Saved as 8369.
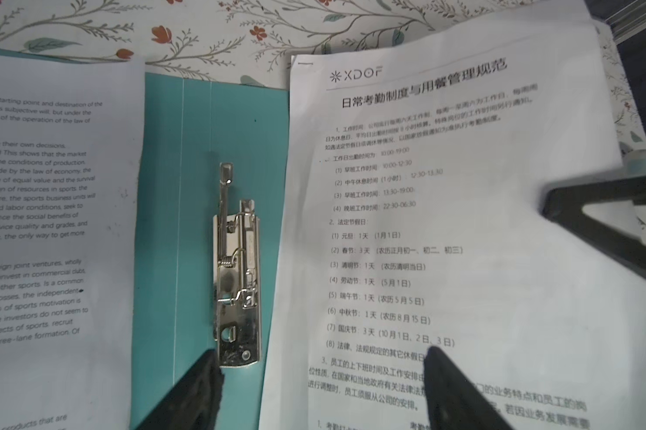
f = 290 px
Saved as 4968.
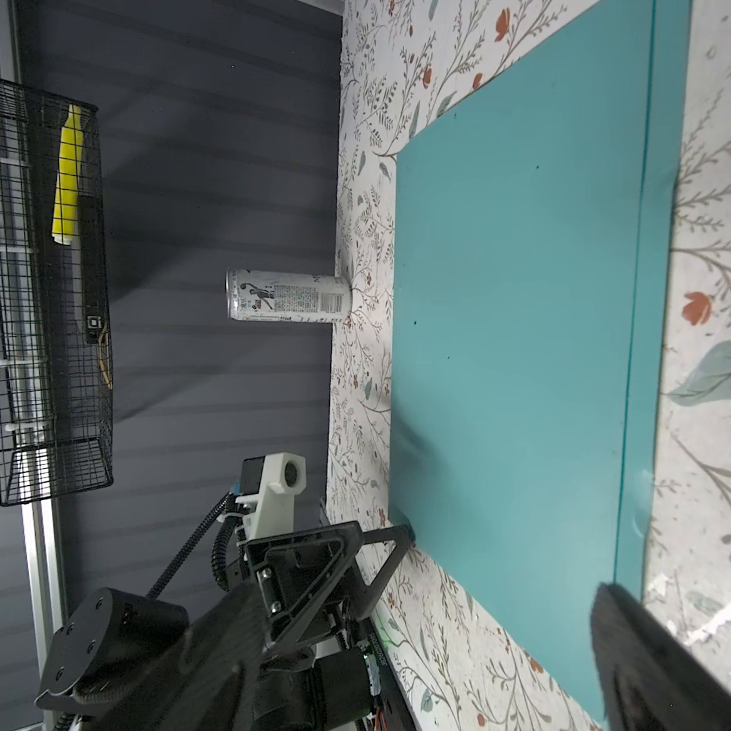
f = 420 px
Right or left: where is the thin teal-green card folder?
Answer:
Right
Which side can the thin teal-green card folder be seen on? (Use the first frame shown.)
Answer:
Left
